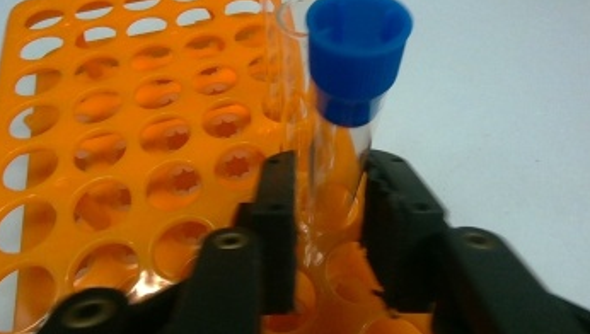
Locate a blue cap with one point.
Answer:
[358, 51]

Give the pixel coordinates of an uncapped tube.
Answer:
(280,17)

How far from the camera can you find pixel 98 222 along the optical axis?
116 mm

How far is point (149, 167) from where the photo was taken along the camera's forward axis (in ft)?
0.403

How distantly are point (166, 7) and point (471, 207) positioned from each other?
172 millimetres

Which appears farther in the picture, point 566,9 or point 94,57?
point 566,9

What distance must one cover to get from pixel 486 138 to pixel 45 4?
23.1 centimetres

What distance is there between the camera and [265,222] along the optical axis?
73mm

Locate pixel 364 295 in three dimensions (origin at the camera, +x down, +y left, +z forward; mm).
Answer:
(32, -17, 91)

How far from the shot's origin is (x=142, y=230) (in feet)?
0.363

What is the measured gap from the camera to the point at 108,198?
0.119 metres

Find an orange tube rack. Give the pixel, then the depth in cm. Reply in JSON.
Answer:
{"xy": [106, 137], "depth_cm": 13.3}

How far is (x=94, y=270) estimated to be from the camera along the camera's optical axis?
106mm

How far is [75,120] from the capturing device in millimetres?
136

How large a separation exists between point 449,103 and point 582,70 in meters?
0.092

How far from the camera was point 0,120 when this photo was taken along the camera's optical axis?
136mm

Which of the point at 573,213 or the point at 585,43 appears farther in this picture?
the point at 585,43

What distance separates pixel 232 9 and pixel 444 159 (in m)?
0.127

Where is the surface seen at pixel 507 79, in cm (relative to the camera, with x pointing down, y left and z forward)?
(-5.2, -12.5, 21.7)

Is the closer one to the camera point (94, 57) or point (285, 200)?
point (285, 200)
